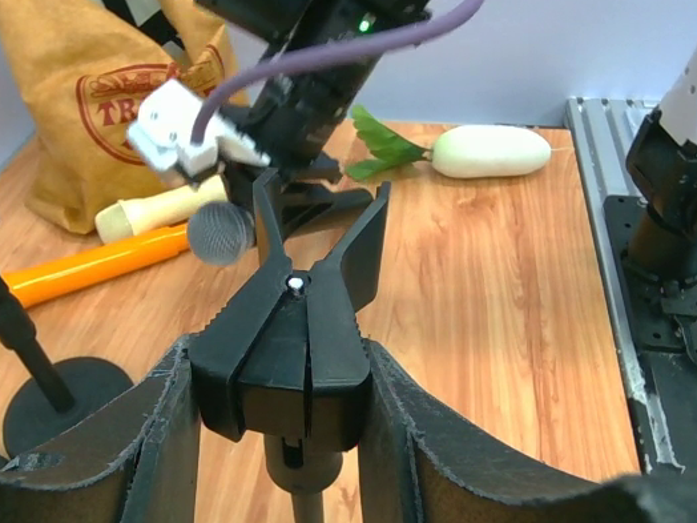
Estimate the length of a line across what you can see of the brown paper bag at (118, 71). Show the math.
Real span ≈ 21.3 cm
Edge pixels: (23, 96), (229, 43)
Span in the image = √((229 − 23)² + (96 − 43)²) = 213 px
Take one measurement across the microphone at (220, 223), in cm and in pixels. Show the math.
Real span ≈ 4.9 cm
Edge pixels: (220, 201), (220, 265)
Span in the image = 265 − 201 = 64 px
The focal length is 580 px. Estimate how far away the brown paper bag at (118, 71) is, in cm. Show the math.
Distance = focal length × real span ÷ span in the image = 580 × 21.3 ÷ 213 = 58.0 cm
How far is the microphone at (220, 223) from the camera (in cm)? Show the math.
Distance = focal length × real span ÷ span in the image = 580 × 4.9 ÷ 64 = 44.4 cm
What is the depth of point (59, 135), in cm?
57.3
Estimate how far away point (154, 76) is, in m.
0.56
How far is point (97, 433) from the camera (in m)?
0.09
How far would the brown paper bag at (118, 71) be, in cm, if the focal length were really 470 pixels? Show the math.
Distance = focal length × real span ÷ span in the image = 470 × 21.3 ÷ 213 = 47.0 cm
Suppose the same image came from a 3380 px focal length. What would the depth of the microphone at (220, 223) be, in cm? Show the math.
Distance = focal length × real span ÷ span in the image = 3380 × 4.9 ÷ 64 = 258.8 cm
